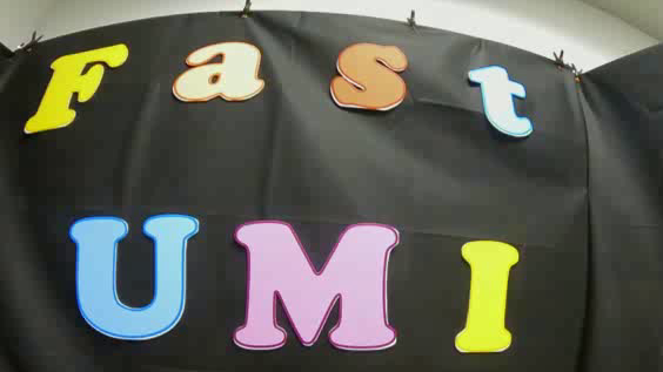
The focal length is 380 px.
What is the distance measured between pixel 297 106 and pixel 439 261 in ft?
1.83

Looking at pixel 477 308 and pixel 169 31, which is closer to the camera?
pixel 477 308

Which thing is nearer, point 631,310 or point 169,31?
point 631,310

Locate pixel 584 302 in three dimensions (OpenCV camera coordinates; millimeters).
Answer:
(724, 336, 880)

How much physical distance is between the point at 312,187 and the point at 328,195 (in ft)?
0.14

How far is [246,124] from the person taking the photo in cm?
93.6

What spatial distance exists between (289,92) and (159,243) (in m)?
0.53

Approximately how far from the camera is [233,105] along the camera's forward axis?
954 millimetres

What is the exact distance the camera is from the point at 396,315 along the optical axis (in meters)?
0.80

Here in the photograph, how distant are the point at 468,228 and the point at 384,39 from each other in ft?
2.28

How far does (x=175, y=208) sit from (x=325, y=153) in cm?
37.5

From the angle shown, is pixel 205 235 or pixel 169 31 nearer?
pixel 205 235

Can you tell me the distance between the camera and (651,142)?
2.908ft

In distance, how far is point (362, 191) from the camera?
90.1 centimetres

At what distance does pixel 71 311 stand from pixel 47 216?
0.29 m

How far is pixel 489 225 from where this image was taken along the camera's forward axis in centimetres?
91.4

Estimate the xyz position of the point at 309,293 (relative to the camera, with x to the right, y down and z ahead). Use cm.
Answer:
(-4.9, 26.4, 79.6)

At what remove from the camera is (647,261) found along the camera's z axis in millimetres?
788

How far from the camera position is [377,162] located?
0.94 meters

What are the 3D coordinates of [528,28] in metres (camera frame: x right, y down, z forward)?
(0.721, -0.778, 1.271)

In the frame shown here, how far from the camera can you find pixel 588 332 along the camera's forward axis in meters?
0.85
